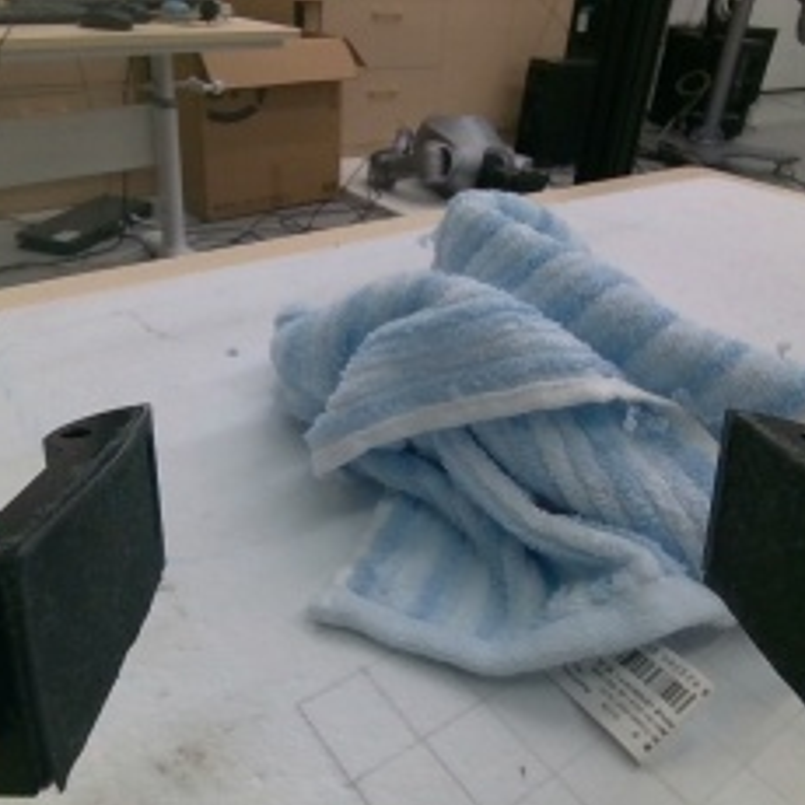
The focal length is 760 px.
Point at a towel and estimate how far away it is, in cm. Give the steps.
Location: (502, 386)
Edge pixels: (417, 651), (626, 279)
Span in pixels = √((626 − 417)² + (651 − 279)²) = 427 px
Real span ≈ 11.9 cm
Distance from the camera = focal length × real span ÷ span in pixels = 760 × 11.9 ÷ 427 = 21.2 cm
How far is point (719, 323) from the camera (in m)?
0.394
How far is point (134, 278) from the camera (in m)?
0.419
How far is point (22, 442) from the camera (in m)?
0.271
